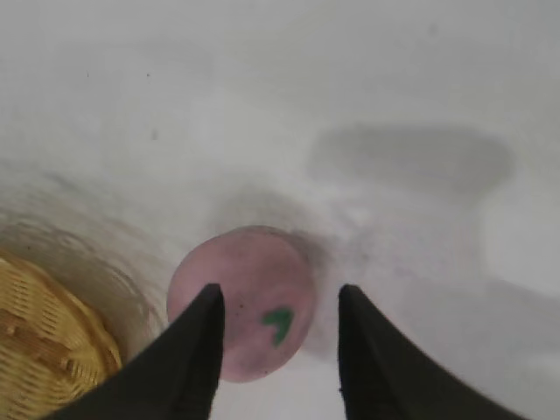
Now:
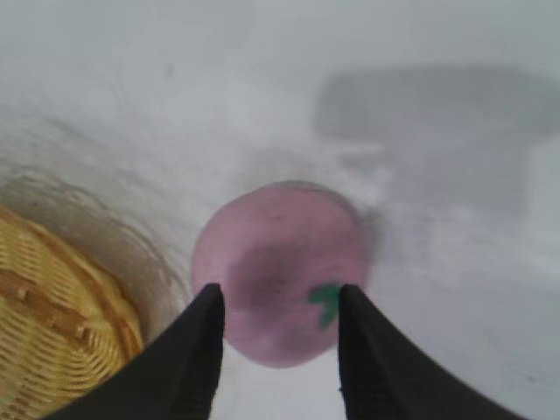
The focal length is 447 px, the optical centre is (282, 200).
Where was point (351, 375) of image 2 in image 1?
on the gripper
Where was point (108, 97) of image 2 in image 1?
[99, 155]
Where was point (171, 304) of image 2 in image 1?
[147, 335]
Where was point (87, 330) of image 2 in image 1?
[70, 362]
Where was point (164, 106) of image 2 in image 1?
[148, 163]
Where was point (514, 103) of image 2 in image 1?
[426, 164]
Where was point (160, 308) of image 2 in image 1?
[138, 339]
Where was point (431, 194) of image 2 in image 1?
[367, 236]
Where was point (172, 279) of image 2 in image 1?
[150, 313]
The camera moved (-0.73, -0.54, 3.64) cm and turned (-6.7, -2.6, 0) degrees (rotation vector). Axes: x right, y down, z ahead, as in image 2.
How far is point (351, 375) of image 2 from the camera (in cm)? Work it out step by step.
Same point in image 1: it moves with the camera, so can't triangulate
Depth ~ 10.5 cm
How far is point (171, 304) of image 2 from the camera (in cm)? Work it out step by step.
Same point in image 1: (147, 335)
Lens distortion: small
Without the rotation = (147, 335) rotated by (6.7, 2.6, 0) degrees = (172, 278)
Disparity in y = 278 - 304 = -26 px
Pixels from centre = 278 - 200 = 78 px
Depth = (focal length * move down - pixels from centre * move ahead) / disparity = (447 * (-0.54) - 78 * 3.64) / (-26) = (-241.38 - 283.92) / (-26) = -525.3 / (-26) = 20.2 cm
